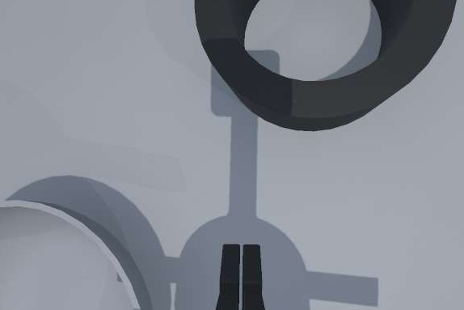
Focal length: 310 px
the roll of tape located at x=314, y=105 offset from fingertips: Right by 2.9 cm / up by 5.6 cm / forward by 2.8 cm.
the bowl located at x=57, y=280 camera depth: 19.3 cm.
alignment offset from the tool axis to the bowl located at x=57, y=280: Left by 11.3 cm / down by 5.9 cm.
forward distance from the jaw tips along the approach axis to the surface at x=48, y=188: 7.5 cm.
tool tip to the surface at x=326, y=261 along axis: 3.5 cm.
